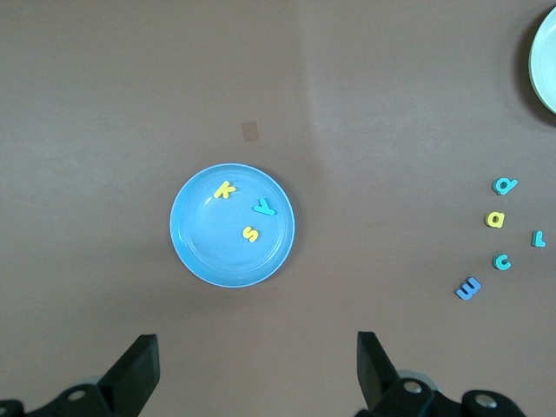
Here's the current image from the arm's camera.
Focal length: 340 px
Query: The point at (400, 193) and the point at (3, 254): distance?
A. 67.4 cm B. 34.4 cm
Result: A.
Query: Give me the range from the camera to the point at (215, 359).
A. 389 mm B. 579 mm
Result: B.
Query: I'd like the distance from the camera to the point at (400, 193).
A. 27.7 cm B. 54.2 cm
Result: B.
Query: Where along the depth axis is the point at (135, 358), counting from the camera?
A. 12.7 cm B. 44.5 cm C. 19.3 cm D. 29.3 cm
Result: A.
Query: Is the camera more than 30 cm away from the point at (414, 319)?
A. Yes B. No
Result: A.
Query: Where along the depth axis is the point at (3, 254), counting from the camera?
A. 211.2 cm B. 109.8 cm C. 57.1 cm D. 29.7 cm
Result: C.
